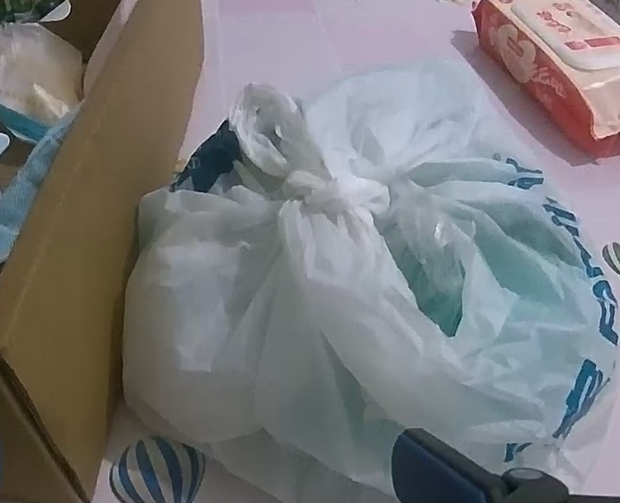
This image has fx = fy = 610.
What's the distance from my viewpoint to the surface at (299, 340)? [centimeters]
Approximately 17.9 centimeters
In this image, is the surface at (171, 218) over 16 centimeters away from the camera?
Yes
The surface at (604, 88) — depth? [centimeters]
Approximately 36.8 centimeters
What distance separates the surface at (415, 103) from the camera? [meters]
Approximately 0.215 meters
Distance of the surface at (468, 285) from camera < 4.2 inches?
No
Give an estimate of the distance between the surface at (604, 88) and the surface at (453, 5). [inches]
Approximately 9.3 inches
